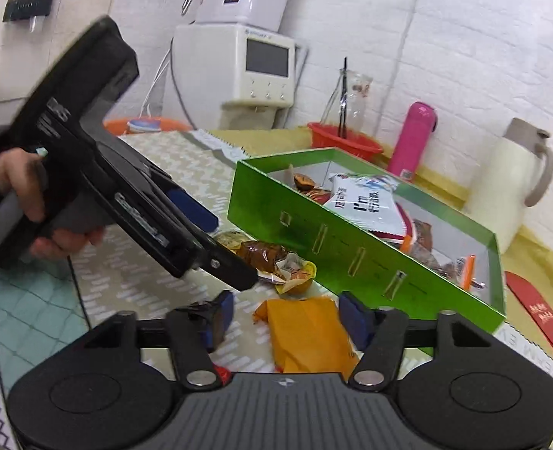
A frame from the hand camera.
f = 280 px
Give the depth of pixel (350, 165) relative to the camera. 41.8 centimetres
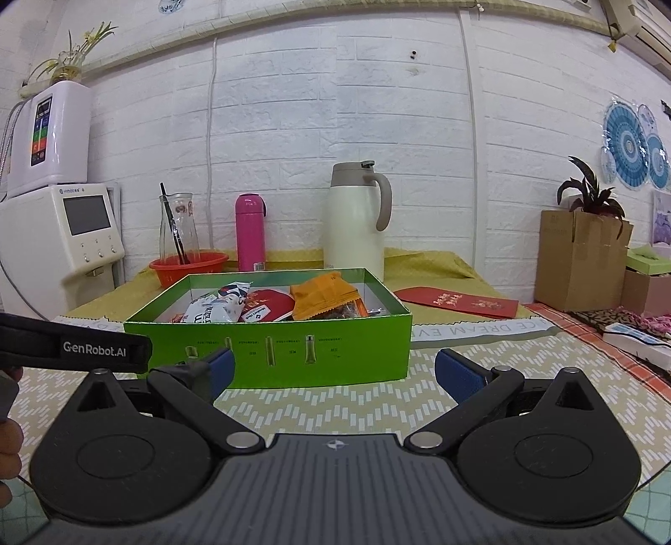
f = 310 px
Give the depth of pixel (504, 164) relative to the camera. 70.2 centimetres
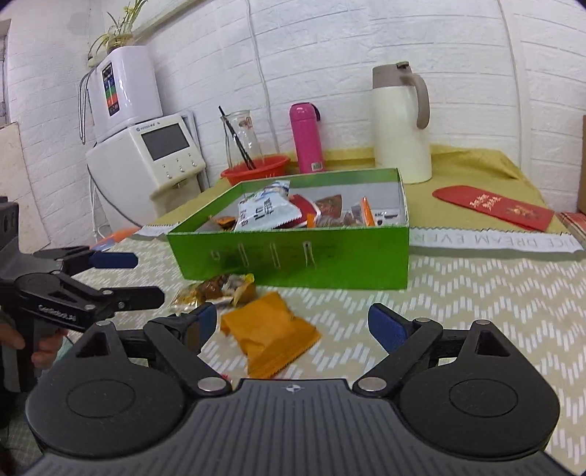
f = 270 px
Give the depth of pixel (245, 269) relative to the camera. 29.7 centimetres
